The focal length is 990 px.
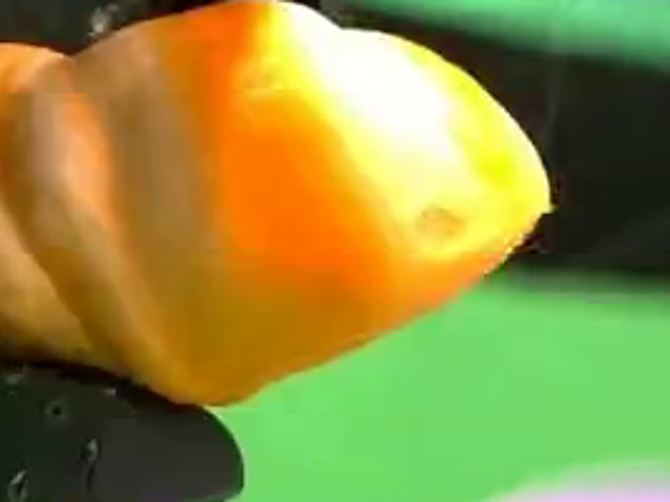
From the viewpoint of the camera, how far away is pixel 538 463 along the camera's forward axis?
299 mm

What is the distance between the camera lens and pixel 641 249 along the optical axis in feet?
2.85

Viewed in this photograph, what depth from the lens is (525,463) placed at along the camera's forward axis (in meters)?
0.30

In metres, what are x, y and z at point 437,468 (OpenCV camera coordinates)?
(0.028, 0.061, 0.291)

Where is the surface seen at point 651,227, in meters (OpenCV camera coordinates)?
(0.259, -0.022, 0.866)

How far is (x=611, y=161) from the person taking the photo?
854 millimetres

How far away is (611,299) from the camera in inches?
16.57

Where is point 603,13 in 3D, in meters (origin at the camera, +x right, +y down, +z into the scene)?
(0.218, -0.197, 0.837)

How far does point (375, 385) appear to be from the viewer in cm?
33.5

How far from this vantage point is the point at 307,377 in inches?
13.18

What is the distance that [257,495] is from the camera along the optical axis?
0.27 metres

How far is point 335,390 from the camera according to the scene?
0.33 m
